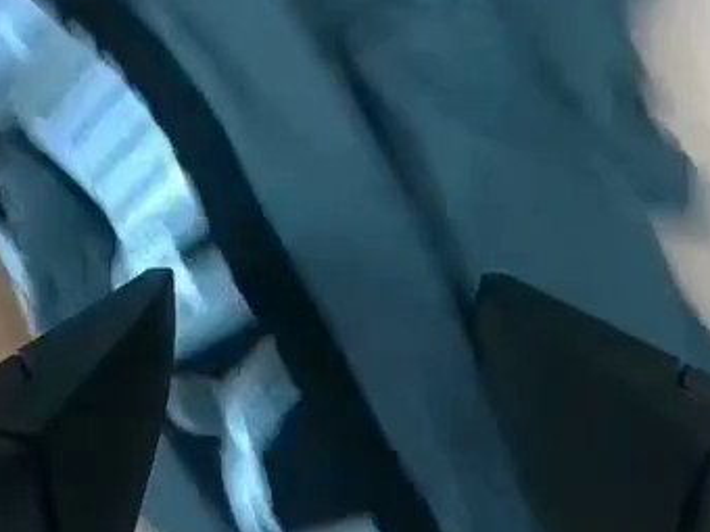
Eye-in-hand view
How far ahead of your fingertips is the black lettered waistband at 120,172, counting only the way the gripper faces? 2.1 cm from the fingertips.
lateral/vertical alignment correction for the black lettered waistband at 120,172 Move 3.7 cm left and 1.8 cm up to align with the black lettered waistband at 120,172.
